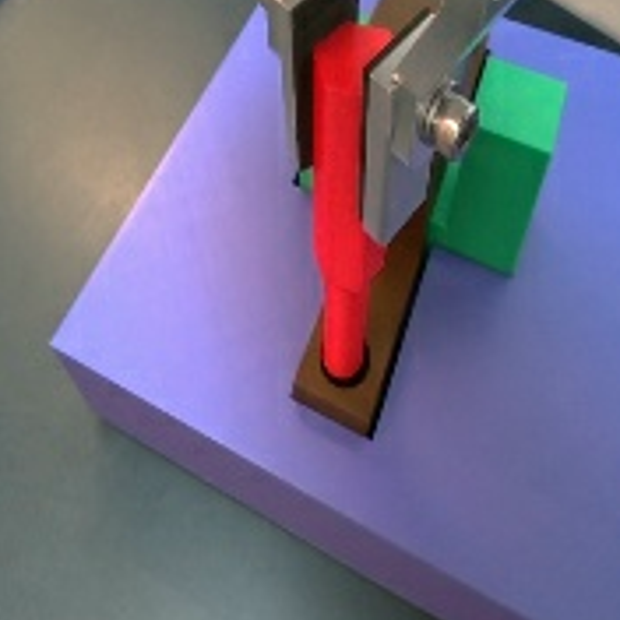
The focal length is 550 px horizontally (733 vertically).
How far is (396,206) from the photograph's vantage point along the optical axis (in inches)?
5.53

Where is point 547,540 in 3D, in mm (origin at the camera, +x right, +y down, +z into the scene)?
(81, 59, 187)

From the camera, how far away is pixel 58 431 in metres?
0.27

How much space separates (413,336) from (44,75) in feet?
0.99

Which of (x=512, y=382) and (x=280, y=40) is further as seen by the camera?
(x=512, y=382)

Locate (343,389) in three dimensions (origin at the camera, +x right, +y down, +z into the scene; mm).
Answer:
(12, 22, 202)

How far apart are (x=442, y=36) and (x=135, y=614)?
0.689ft

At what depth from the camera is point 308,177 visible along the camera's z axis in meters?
0.25

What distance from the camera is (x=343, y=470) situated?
7.87 inches

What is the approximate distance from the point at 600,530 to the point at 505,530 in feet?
0.11

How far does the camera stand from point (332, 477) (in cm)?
19.9

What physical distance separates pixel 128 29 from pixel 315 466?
11.96 inches

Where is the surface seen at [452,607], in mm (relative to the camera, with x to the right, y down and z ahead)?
(53, 84, 206)

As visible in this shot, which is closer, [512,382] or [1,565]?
[512,382]

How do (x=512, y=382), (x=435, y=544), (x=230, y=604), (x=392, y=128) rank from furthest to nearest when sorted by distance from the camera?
1. (x=230, y=604)
2. (x=512, y=382)
3. (x=435, y=544)
4. (x=392, y=128)

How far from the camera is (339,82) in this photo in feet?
0.43

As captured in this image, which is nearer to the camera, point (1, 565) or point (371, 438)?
point (371, 438)

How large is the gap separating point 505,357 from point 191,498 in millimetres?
145

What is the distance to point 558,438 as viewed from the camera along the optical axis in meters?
0.20

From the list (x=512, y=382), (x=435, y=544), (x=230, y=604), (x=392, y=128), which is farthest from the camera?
(x=230, y=604)

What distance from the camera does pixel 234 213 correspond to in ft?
0.83

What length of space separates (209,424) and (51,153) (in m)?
0.21

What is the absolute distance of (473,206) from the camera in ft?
0.71
